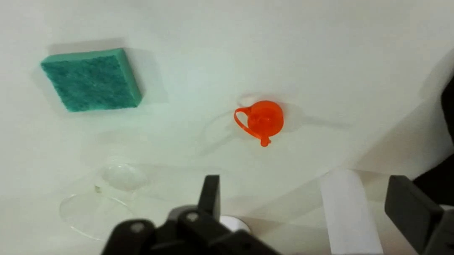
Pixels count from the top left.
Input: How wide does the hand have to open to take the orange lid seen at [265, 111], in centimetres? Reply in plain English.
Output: For the orange lid seen at [265, 111], the width is 4.4 centimetres.
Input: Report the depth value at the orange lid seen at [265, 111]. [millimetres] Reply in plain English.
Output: The distance between the lens and the orange lid seen at [265, 111] is 343 millimetres.
